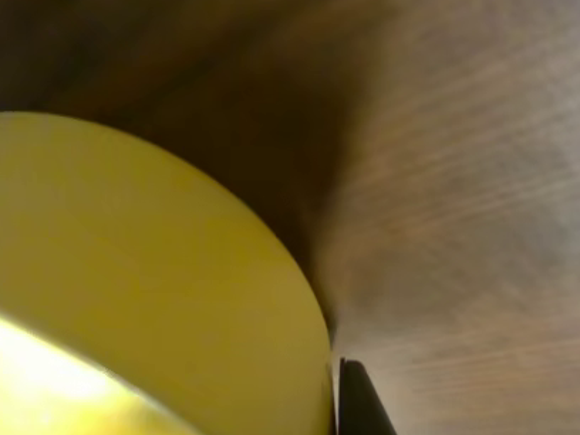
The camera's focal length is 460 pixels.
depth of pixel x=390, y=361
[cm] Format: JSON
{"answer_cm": 10.2}

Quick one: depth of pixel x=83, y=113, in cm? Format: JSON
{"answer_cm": 8.6}

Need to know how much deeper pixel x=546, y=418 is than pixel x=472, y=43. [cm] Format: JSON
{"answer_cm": 3.8}

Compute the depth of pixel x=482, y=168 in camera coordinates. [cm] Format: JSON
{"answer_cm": 7.1}

